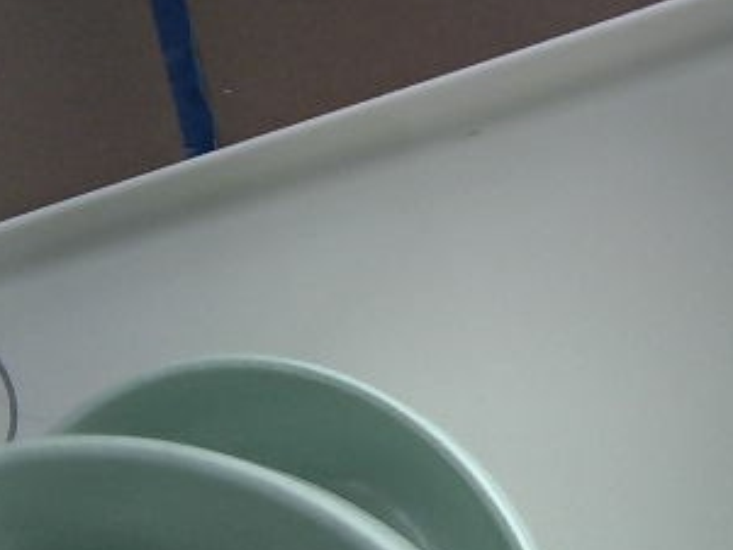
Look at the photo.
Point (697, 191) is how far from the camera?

About 25.2 centimetres

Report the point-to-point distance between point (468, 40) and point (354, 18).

About 3.1 centimetres

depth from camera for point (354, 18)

About 29.0 centimetres

